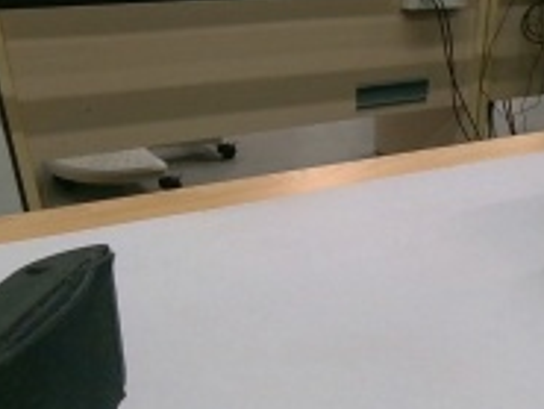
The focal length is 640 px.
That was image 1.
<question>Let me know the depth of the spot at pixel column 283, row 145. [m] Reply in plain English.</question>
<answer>The camera is 2.40 meters from the spot at pixel column 283, row 145.</answer>
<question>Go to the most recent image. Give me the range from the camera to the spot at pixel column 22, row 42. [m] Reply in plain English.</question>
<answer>It's roughly 1.35 meters from the lens.</answer>
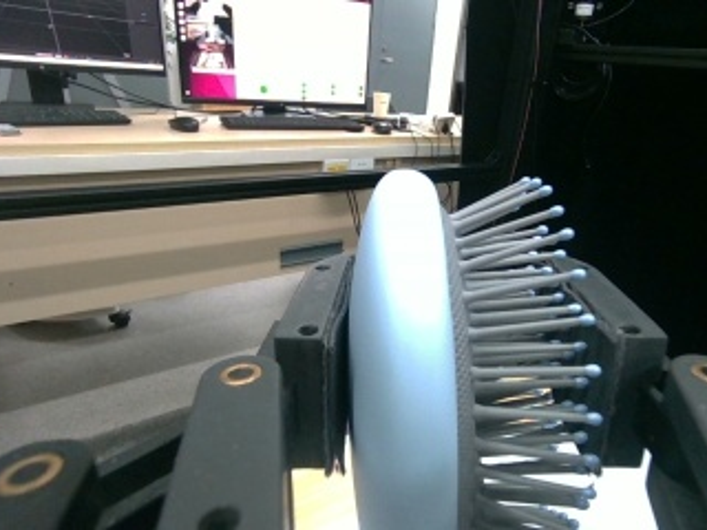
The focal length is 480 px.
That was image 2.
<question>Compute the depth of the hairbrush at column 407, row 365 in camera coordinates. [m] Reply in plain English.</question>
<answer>The hairbrush at column 407, row 365 sits about 0.07 meters away.</answer>
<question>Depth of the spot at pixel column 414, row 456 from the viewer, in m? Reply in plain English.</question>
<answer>Roughly 0.07 meters.</answer>
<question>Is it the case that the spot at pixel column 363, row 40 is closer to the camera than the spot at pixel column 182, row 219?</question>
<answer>No.</answer>
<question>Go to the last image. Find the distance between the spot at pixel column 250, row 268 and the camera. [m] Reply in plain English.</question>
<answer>Close to 1.45 meters.</answer>
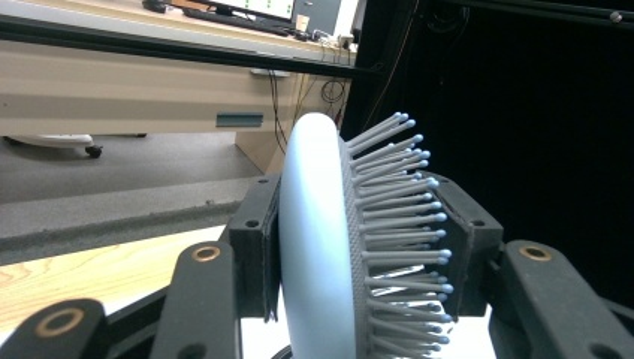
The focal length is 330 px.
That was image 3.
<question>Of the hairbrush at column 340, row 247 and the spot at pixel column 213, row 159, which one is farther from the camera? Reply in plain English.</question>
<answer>That's the spot at pixel column 213, row 159.</answer>
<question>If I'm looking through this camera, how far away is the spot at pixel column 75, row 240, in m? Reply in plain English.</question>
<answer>The camera is 1.11 meters from the spot at pixel column 75, row 240.</answer>
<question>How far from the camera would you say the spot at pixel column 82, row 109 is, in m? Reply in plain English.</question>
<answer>Approximately 1.08 meters.</answer>
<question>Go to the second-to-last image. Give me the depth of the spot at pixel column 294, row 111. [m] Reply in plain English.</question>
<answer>I'd estimate 1.65 meters.</answer>
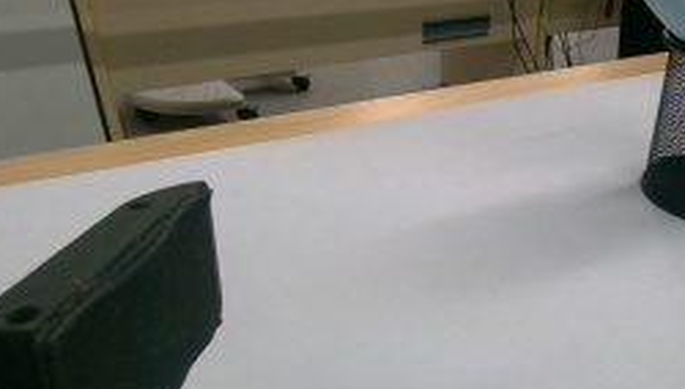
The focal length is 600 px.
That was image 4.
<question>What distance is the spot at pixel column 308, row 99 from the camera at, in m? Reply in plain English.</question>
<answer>Its depth is about 2.19 meters.</answer>
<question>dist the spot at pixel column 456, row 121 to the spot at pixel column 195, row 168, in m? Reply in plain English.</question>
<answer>Best guess: 0.19 meters.</answer>
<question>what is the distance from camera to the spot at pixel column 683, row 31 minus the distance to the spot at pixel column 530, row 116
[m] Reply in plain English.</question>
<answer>That's about -0.18 meters.</answer>
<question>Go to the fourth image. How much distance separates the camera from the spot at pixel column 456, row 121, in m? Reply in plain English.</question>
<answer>Approximately 0.45 meters.</answer>
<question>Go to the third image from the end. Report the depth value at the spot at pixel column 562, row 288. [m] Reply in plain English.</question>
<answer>It's about 0.09 meters away.</answer>
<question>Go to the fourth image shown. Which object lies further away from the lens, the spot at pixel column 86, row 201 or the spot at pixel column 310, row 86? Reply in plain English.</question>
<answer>It's the spot at pixel column 310, row 86.</answer>
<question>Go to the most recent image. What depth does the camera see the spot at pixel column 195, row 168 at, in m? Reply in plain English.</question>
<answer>I'd say 0.41 meters.</answer>
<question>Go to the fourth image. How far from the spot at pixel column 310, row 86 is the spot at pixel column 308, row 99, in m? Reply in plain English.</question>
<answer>Best guess: 0.13 meters.</answer>
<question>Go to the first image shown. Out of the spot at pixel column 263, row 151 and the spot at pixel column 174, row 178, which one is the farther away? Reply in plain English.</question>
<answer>The spot at pixel column 263, row 151 is more distant.</answer>
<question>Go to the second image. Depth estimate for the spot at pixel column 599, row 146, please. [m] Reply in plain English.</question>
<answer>Roughly 1.26 meters.</answer>
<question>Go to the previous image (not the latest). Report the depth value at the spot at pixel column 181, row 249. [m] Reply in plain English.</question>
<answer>Around 0.36 meters.</answer>
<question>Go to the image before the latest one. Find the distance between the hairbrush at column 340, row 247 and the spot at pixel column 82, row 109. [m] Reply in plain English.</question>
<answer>roughly 1.31 meters</answer>
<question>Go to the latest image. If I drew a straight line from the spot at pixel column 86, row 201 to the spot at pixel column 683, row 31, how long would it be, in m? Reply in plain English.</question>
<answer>Looks like 0.35 meters.</answer>
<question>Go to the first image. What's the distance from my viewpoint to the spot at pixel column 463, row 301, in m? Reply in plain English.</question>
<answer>The camera is 0.33 meters from the spot at pixel column 463, row 301.</answer>
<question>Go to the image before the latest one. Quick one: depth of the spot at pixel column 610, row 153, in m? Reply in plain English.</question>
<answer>About 0.88 meters.</answer>
